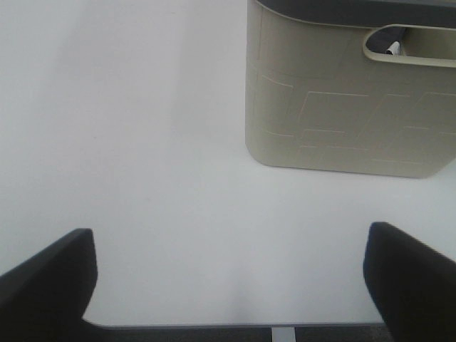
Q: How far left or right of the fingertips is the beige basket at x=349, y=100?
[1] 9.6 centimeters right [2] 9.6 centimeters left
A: 1
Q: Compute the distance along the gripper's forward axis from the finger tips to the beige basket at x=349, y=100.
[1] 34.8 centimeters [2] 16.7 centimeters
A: 2
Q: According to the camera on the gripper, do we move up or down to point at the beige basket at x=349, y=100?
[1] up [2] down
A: 1
